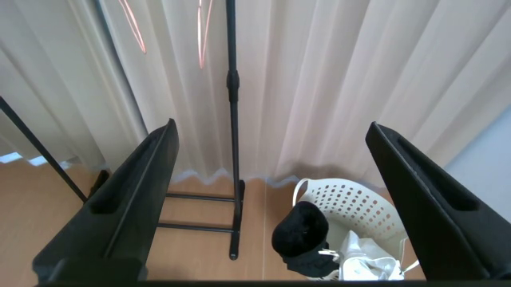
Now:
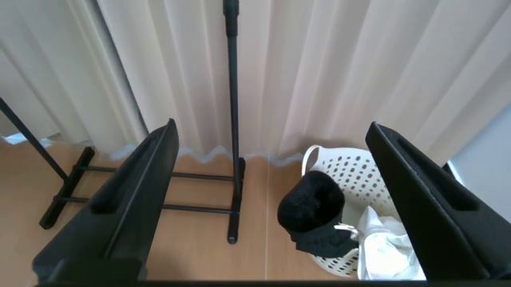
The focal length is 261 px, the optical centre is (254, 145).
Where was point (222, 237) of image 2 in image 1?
[224, 254]
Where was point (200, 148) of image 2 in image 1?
[204, 169]
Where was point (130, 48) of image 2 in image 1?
[146, 95]
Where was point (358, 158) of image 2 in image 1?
[343, 186]
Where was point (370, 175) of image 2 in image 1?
[354, 200]
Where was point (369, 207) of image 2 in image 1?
[351, 231]
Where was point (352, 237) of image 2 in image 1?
[334, 260]
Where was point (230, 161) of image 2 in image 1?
[231, 182]
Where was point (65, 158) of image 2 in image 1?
[83, 180]
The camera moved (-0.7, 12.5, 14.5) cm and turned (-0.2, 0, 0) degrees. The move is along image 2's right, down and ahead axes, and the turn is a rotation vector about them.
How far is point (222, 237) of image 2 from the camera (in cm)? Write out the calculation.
Same point in image 1: (224, 254)
Lens distortion: small
With the camera's turn undone = (224, 254) rotated by (0.2, 0, 0) degrees = (224, 253)
Parallax in y = 253 - 237 = 16 px
Pixels from centre = 253 - 145 = 108 px
Depth = (focal length × move down - pixels from centre × move ahead) / parallax = (261 × 12.5 - 108 × 14.5) / 16 = (3262.5 - 1566) / 16 = 1696.5 / 16 = 106.0 cm
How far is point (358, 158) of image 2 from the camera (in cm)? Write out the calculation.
Same point in image 1: (343, 186)
Lens distortion: small
With the camera's turn undone = (343, 186) rotated by (0.2, 0, 0) degrees = (343, 185)
Parallax in y = 185 - 158 = 27 px
Pixels from centre = 185 - 145 = 40 px
Depth = (focal length × move down - pixels from centre × move ahead) / parallax = (261 × 12.5 - 40 × 14.5) / 27 = (3262.5 - 580) / 27 = 2682.5 / 27 = 99.4 cm
